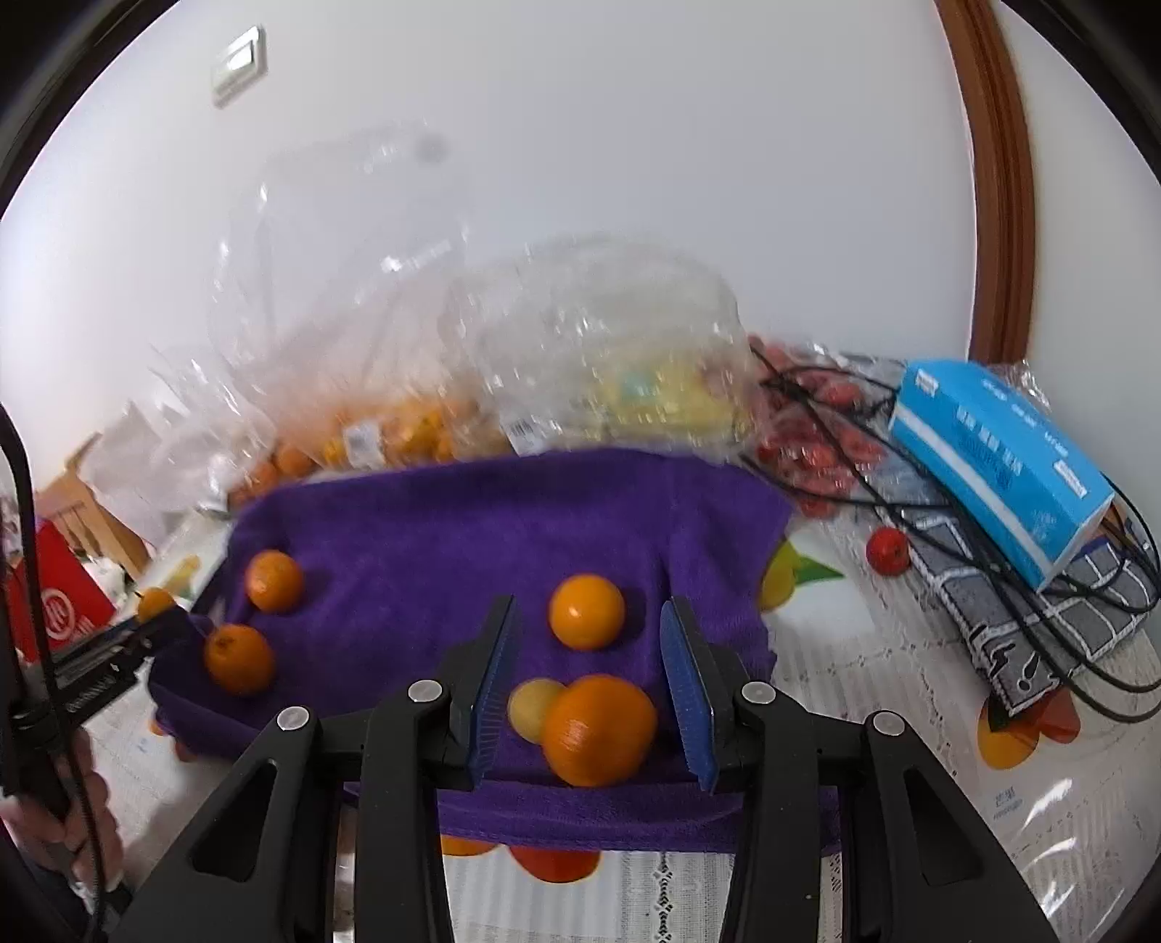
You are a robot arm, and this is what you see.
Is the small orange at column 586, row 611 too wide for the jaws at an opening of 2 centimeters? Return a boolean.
True
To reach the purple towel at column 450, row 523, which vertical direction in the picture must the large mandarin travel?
Up.
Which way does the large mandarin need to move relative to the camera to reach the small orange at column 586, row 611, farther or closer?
Farther.
